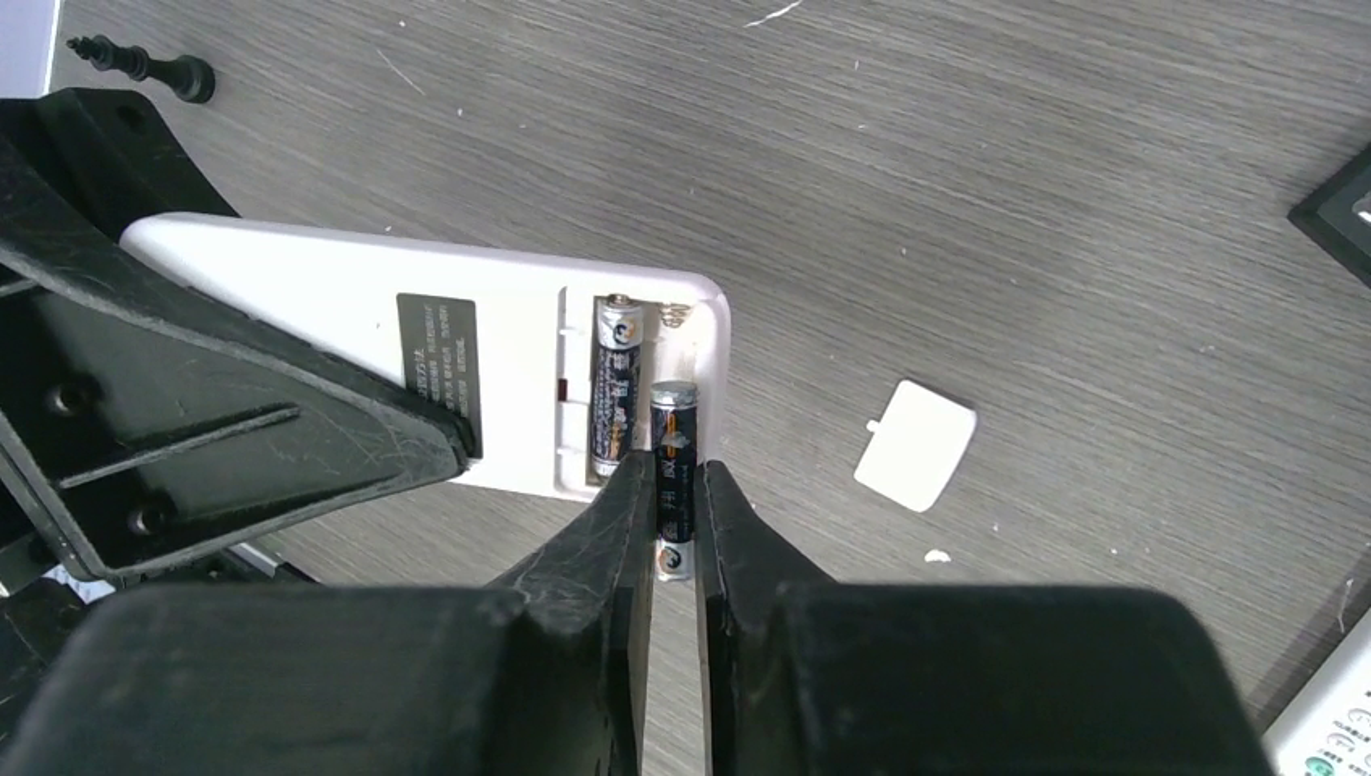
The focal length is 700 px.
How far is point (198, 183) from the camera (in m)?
0.17
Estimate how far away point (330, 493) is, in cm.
15.4
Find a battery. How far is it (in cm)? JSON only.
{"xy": [673, 395], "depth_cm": 13.3}
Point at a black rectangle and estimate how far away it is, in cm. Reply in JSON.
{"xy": [435, 316], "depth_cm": 14.4}
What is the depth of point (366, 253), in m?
0.14
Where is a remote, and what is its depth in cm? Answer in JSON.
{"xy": [1316, 739], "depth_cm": 25.0}
